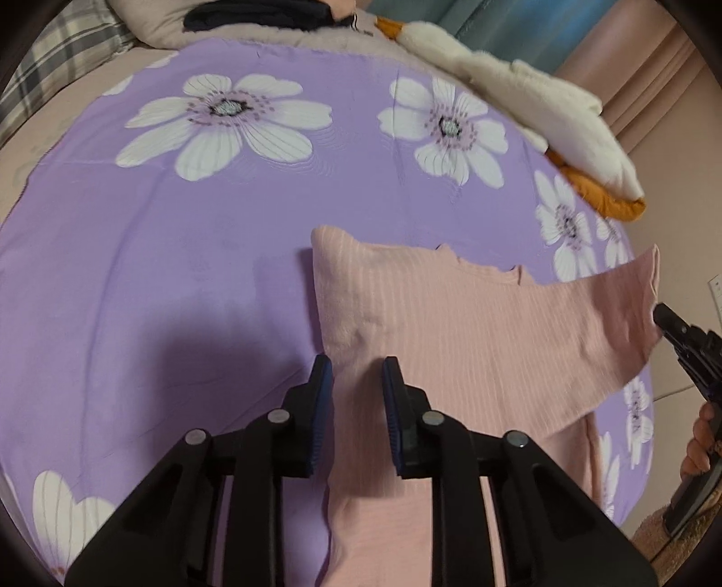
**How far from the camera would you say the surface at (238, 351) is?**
Roughly 14.7 cm.

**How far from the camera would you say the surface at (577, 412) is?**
Roughly 20.6 cm.

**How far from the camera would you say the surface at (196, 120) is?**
Roughly 20.9 cm.

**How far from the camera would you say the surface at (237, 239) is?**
Roughly 17.7 cm.

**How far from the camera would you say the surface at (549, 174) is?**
Roughly 42.4 cm.

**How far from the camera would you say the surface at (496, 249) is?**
Roughly 30.1 cm.

